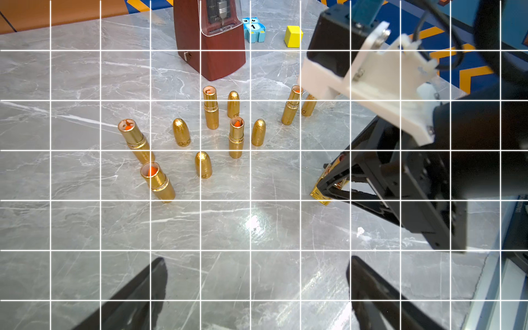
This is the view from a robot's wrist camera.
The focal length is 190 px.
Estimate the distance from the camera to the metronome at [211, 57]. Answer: Approx. 300mm.
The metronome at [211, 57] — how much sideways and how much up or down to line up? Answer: Left 76mm and up 93mm.
